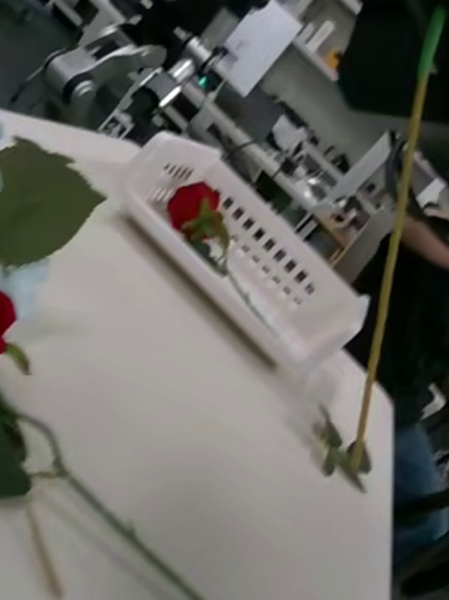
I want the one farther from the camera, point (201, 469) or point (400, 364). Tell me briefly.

Looks like point (400, 364).

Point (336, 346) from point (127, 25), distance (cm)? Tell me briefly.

I get 196.9 centimeters.

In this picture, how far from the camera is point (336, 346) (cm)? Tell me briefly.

It's 74.5 centimeters away.

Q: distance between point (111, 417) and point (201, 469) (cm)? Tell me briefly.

Around 9.3 centimeters.

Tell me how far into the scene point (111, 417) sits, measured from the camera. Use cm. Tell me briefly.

About 44.0 centimeters from the camera.

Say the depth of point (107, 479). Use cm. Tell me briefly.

Estimated at 38.5 centimeters.

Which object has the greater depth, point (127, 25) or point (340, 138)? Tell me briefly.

Point (340, 138) is further.

